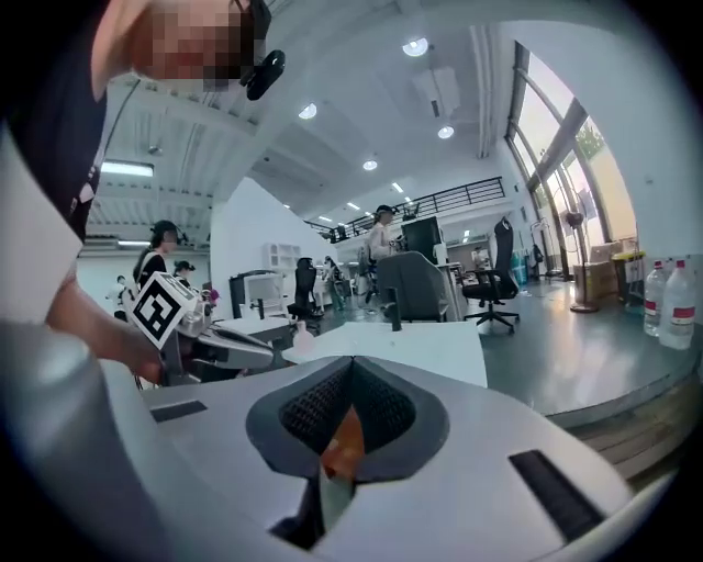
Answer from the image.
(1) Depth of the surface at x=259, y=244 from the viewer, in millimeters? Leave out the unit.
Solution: 3514
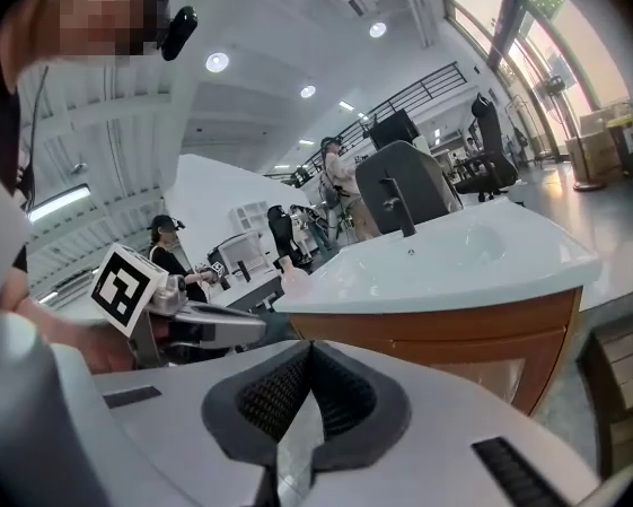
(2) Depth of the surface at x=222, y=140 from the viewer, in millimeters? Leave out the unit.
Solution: 5467
